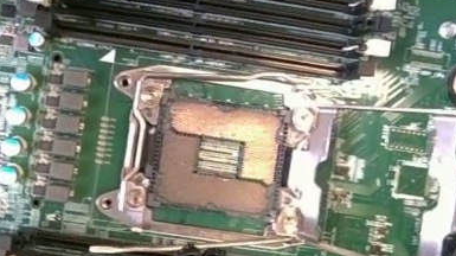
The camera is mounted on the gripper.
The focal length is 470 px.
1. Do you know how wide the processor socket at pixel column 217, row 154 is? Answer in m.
approximately 0.055 m
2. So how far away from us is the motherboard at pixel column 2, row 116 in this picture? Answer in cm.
approximately 20.8 cm
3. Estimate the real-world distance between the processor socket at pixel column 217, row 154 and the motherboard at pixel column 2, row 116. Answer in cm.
approximately 9.7 cm
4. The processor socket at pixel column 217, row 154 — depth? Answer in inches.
approximately 8.3 in
